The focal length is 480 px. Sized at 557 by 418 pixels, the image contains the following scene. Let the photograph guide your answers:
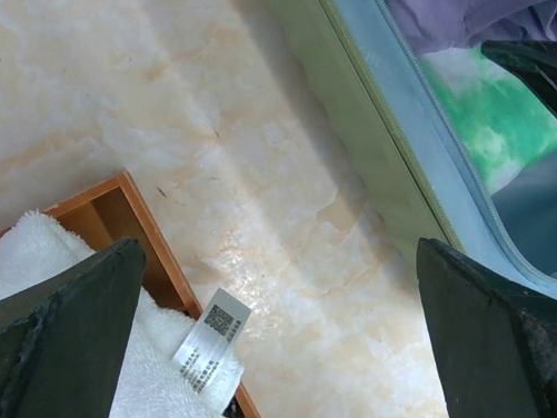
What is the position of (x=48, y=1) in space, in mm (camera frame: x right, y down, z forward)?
(-149, -134, 304)

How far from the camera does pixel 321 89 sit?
0.332 meters

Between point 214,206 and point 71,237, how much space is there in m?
0.102

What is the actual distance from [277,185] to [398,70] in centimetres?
12.8

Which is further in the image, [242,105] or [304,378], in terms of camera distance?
[304,378]

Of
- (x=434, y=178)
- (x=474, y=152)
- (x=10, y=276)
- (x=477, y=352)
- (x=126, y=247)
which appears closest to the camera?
(x=477, y=352)

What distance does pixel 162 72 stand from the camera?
0.326m

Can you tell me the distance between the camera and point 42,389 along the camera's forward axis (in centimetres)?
8.8

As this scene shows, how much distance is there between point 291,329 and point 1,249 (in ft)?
0.673

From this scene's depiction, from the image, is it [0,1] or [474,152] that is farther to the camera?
[474,152]

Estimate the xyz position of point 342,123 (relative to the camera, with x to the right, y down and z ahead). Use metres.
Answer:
(0.045, -0.059, 0.331)

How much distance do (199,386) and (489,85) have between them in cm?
28.1

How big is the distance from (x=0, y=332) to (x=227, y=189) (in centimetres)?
26.8

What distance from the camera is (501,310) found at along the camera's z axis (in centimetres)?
9.3

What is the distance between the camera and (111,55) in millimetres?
316

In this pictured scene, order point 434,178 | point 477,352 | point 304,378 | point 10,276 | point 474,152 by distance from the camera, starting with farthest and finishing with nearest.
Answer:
1. point 304,378
2. point 474,152
3. point 434,178
4. point 10,276
5. point 477,352

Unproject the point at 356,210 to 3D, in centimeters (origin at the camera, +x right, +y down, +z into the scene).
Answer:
(6.0, 0.1, 37.1)

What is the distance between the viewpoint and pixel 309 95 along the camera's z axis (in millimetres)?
354

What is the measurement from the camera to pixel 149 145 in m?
0.328

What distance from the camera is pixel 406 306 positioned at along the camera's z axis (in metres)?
0.388

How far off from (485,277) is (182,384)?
173 millimetres

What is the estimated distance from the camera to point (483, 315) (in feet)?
0.334

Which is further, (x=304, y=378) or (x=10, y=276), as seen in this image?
(x=304, y=378)
